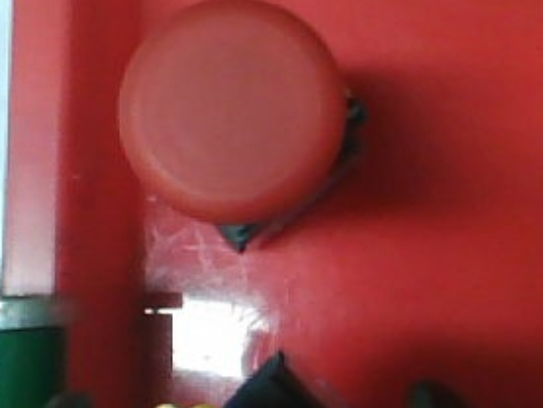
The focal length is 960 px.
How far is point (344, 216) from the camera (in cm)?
23.5
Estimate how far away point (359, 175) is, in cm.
23.6
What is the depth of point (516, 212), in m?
0.23
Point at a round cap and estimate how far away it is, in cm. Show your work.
Pixel: (234, 106)
Edge pixels: (120, 110), (345, 110)
Span in the image = 345 - 120 = 225 px
Physical span: about 3.9 cm
Depth = focal length * physical span / span in the image = 960 * 3.9 / 225 = 16.6 cm
